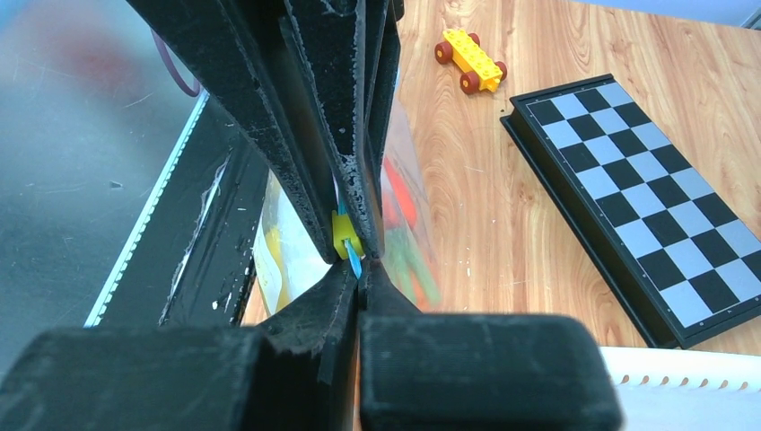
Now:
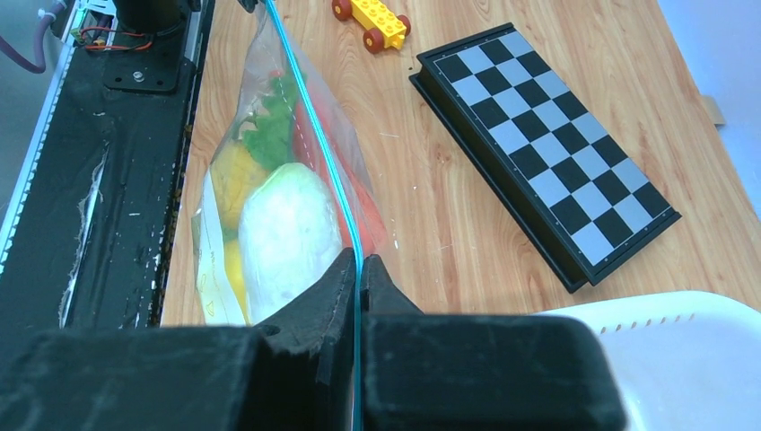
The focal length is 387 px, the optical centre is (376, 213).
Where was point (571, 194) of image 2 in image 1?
[663, 248]
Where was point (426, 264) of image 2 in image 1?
[496, 296]
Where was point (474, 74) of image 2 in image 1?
[566, 119]
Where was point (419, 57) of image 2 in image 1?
[512, 100]
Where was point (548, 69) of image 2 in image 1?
[648, 121]
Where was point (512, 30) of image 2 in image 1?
[612, 81]
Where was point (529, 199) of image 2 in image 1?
[613, 247]
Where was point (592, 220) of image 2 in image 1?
[687, 279]
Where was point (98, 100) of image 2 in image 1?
[230, 114]
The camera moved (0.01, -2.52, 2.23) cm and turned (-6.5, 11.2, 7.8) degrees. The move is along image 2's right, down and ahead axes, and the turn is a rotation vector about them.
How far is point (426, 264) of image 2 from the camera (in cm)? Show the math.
In image 1: (496, 296)
Lens distortion: small
Without the rotation = (496, 296) rotated by (6.5, -11.2, -7.8) degrees = (422, 238)
Parallax in y = 238 − 264 = -26 px
Pixels from centre = 238 − 213 = 25 px
Depth = (focal length × move down − pixels from centre × move ahead) / parallax = (387 × (-2.52) − 25 × 2.23) / (-26) = (-975.24 − 55.75) / (-26) = -1030.99 / (-26) = 39.7 cm
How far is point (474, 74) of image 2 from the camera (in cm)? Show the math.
In image 1: (566, 119)
Lens distortion: small
Without the rotation = (566, 119) rotated by (6.5, -11.2, -7.8) degrees = (468, 60)
Parallax in y = 60 − 74 = -14 px
Pixels from centre = 60 − 213 = -153 px
Depth = (focal length × move down − pixels from centre × move ahead) / parallax = (387 × (-2.52) − (-153) × 2.23) / (-14) = (-975.24 − (-341.19)) / (-14) = -634.05 / (-14) = 45.3 cm
